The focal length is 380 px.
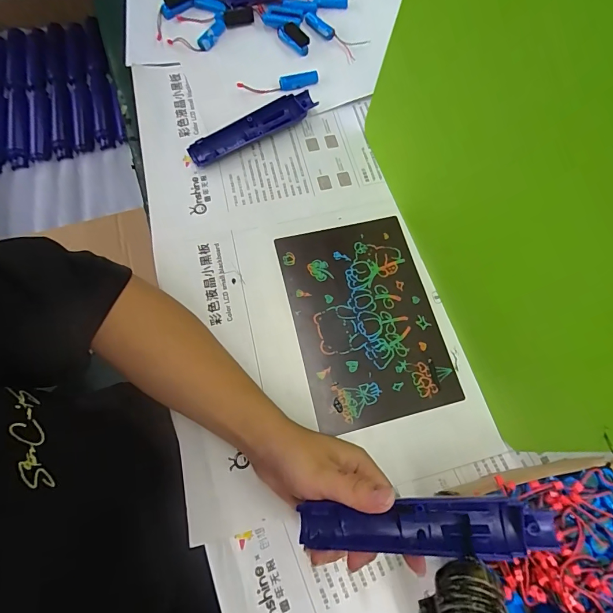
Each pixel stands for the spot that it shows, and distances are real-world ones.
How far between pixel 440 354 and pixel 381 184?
0.208 m

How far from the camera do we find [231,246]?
415 millimetres

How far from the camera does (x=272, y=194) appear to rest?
1.434ft

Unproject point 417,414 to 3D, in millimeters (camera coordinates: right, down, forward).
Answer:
(107, 102, 364)

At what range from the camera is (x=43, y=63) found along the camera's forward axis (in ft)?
2.215

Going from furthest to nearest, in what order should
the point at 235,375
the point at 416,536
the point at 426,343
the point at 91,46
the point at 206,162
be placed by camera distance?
the point at 91,46
the point at 206,162
the point at 426,343
the point at 235,375
the point at 416,536

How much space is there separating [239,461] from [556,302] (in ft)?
1.794

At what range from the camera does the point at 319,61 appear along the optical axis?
19.65 inches

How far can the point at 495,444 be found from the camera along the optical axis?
356 mm

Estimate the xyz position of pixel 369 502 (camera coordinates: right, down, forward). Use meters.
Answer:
(0.043, 0.129, 0.257)

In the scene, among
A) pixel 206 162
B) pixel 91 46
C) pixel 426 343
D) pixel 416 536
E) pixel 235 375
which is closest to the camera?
pixel 416 536

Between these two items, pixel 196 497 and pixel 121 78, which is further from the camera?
pixel 121 78

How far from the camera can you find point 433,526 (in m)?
0.271

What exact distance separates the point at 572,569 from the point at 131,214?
614 mm

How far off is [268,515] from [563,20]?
0.564m

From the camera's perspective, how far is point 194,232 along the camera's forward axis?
0.418 meters

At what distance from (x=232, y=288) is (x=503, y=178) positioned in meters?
0.401

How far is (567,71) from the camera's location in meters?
0.405

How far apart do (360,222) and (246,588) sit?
1.171 feet

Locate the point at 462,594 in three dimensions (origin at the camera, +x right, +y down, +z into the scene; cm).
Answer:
(8.6, 15.6, 21.2)

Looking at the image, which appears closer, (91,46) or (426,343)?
(426,343)

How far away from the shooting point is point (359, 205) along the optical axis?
43.1cm

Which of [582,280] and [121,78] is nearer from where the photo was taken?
[121,78]
